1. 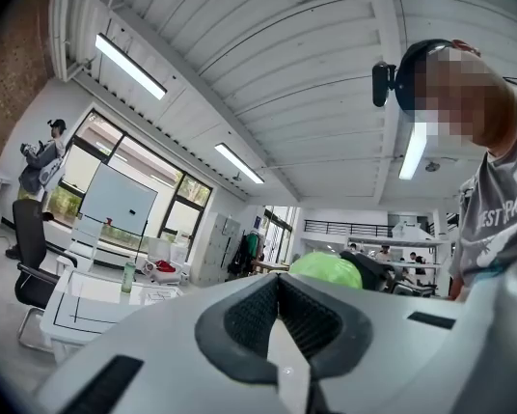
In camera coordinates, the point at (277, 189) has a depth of 3.9 metres.
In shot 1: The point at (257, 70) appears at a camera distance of 1.2 metres.
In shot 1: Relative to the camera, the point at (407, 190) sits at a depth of 2.1 metres.
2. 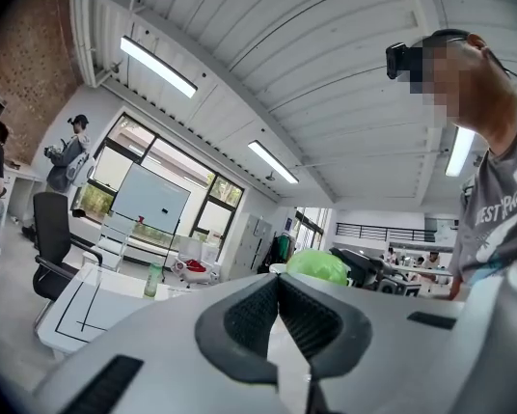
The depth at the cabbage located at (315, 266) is 0.2 metres.
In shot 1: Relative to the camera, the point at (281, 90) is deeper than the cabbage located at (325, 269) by 1.2 metres.
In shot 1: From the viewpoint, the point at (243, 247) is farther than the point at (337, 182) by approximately 1.6 metres.
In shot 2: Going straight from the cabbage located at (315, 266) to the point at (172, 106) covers 3.3 metres.
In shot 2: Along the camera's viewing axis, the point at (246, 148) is 2.9 metres out.
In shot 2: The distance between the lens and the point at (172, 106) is 2.2 metres.
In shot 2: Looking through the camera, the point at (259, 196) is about 4.4 metres away.
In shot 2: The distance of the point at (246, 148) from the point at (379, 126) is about 2.3 metres.
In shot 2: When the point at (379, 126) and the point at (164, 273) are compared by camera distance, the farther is the point at (164, 273).
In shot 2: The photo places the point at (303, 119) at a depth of 1.7 metres.
